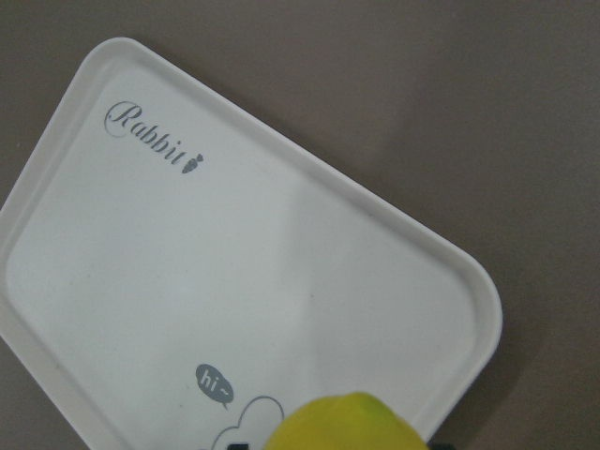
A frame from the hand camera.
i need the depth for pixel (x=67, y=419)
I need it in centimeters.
roughly 27.1 centimetres

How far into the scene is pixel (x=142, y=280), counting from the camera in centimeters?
roughly 27.6 centimetres

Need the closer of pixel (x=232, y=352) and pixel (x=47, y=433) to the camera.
pixel (x=232, y=352)

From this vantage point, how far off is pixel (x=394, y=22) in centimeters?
roughly 23.5 centimetres

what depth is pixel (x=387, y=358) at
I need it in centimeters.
roughly 21.7 centimetres

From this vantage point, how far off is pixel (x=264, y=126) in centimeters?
roughly 24.6 centimetres

